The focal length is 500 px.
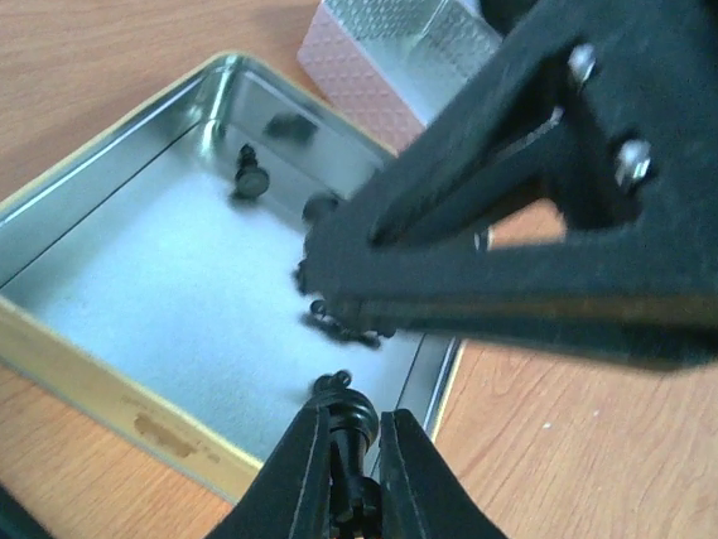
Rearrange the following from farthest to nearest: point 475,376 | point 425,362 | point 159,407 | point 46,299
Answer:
point 475,376
point 425,362
point 46,299
point 159,407

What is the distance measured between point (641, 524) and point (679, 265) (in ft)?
0.99

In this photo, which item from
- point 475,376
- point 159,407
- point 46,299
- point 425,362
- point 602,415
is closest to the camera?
point 159,407

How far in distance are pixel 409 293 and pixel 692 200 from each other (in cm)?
4.6

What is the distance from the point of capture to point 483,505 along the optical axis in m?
0.26

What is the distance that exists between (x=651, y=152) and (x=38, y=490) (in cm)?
21.5

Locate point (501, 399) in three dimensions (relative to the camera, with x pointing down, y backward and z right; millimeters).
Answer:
(77, -297, 85)

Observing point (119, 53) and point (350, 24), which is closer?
point (119, 53)

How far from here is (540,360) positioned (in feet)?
1.08

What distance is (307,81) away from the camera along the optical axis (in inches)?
14.59

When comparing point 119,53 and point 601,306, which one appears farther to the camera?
point 119,53

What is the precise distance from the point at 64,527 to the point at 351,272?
0.16m

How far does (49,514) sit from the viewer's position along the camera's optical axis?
176mm

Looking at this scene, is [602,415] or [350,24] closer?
[602,415]

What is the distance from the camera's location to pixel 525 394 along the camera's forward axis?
0.31m

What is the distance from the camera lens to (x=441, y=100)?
0.45 m

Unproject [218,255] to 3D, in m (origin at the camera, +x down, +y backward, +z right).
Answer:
(-0.007, -0.260, -0.074)

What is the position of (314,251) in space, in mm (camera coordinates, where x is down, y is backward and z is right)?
(-4, -106, -9)

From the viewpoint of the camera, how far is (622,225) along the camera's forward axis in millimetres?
83

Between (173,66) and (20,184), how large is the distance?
132mm

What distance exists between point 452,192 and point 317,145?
198mm

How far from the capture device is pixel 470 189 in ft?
0.39

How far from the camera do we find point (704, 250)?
6.8 cm
